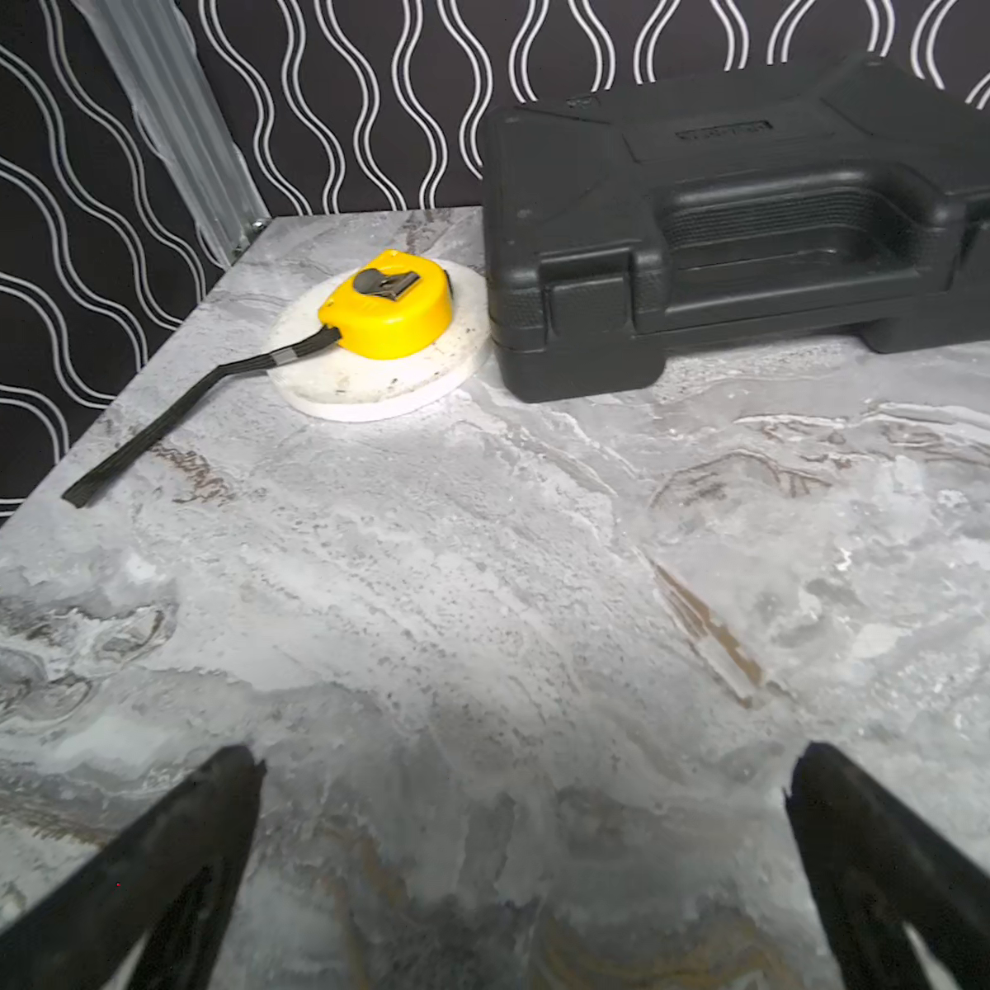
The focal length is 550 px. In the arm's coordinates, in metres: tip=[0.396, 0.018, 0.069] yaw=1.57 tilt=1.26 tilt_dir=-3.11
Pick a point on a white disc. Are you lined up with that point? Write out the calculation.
White disc: at (351, 389)
Spot straight below the gripper: (552, 863)
Offset right in the image ≈ -0.086 m
Offset up in the image ≈ 0.173 m
Image right, in the arm's axes = (cos(yaw), sin(yaw)) = (cos(1.57), sin(1.57)) = (0.001, 1.000)
Image up, in the arm's axes = (-sin(yaw), cos(yaw)) = (-1.000, 0.001)
Move = offset right * image right + offset up * image up = -0.086 * (0.001, 1.000) + 0.173 * (-1.000, 0.001) = (-0.173, -0.086) m
Target = tip + move = (0.396, 0.018) + (-0.173, -0.086) = (0.223, -0.068) m
Distance to move = sqrt((-0.173)^2 + (-0.086)^2) = 0.193 m
Lined up (within 0.02 m)? 0.193 >= 0.02, so no
